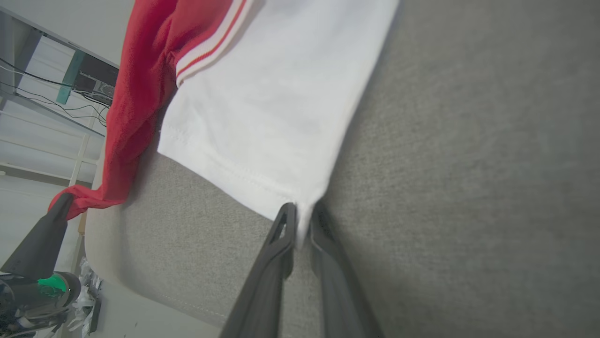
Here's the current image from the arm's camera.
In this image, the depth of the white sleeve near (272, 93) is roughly 99mm.
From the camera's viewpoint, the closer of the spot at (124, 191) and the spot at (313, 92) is the spot at (313, 92).
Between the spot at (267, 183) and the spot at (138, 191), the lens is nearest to the spot at (267, 183).
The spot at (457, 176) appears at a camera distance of 59mm.
